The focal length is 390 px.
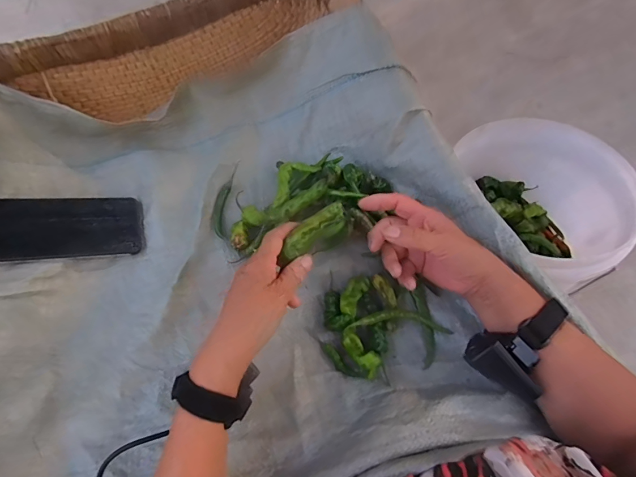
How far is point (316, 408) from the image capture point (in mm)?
408

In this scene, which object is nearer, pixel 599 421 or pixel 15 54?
pixel 599 421

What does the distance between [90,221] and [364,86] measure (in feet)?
6.207

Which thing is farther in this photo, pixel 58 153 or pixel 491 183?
pixel 491 183

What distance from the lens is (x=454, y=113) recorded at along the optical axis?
1.209 m

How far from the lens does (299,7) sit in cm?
56.5

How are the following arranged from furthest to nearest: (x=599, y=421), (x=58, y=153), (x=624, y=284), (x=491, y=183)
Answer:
(x=624, y=284)
(x=491, y=183)
(x=58, y=153)
(x=599, y=421)

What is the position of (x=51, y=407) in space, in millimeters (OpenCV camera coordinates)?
(-285, 180, 409)

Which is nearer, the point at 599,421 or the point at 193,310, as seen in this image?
the point at 599,421

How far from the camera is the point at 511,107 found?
1237mm

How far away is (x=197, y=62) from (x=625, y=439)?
2.185ft

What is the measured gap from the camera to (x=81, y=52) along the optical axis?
48.4 cm

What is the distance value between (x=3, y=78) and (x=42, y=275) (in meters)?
0.248

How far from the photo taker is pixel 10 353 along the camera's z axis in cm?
39.9

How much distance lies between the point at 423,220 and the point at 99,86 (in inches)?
18.81

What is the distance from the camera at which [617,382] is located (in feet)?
1.206

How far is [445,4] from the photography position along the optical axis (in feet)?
4.839

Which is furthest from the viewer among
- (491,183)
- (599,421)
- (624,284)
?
(624,284)

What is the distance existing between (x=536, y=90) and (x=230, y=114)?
3.845ft

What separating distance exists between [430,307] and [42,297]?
0.456 m

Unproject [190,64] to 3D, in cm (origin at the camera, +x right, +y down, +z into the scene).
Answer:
(-18.8, -25.4, 56.6)

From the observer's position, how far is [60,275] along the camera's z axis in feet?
1.539

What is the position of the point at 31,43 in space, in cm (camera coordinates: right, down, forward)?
(-34.5, -23.4, 46.2)
